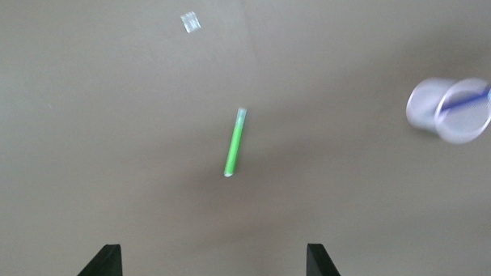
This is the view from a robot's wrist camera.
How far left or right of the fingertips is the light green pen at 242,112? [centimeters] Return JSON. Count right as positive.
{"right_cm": 2.4}
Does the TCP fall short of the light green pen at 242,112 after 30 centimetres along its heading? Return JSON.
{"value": true}
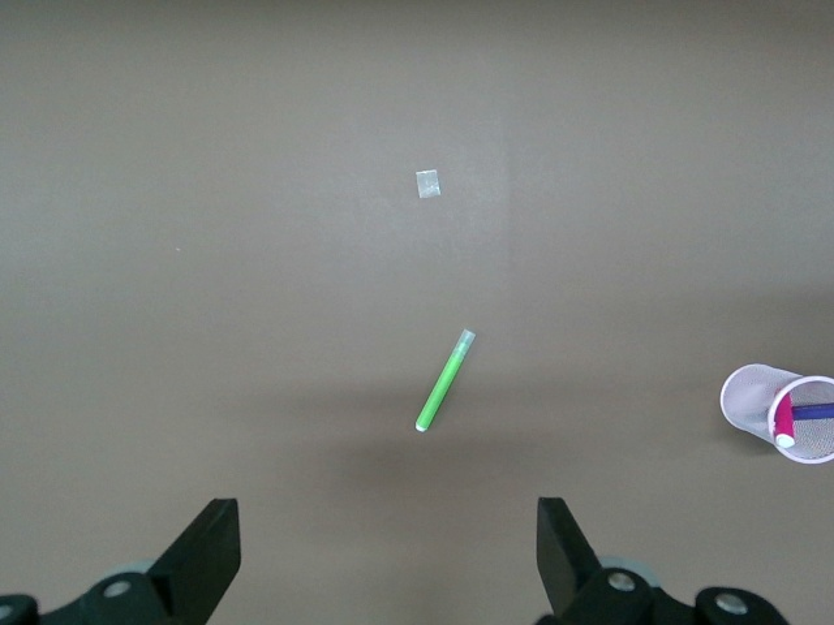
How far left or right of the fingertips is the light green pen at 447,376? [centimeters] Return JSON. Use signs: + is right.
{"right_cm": 4.1}
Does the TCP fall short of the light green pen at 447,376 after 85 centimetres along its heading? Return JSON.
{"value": false}
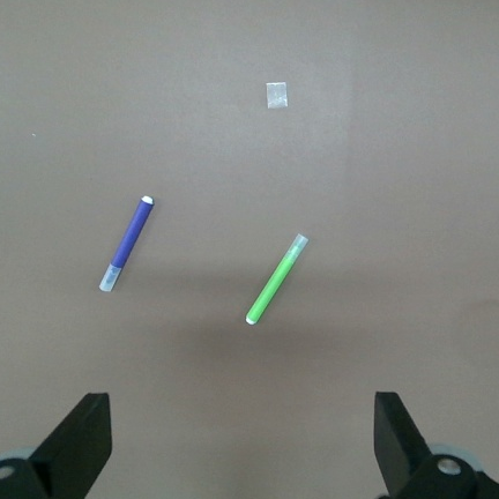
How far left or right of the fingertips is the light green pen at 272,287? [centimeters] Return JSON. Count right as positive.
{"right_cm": 1.0}
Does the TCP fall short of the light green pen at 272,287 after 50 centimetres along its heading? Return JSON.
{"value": false}
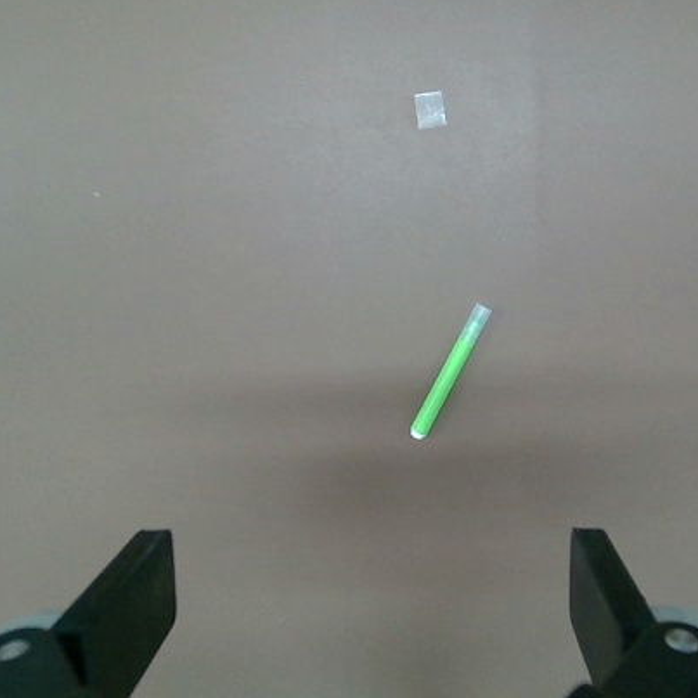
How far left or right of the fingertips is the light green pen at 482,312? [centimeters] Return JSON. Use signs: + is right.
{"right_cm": 6.8}
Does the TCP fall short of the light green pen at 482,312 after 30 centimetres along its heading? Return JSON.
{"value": true}
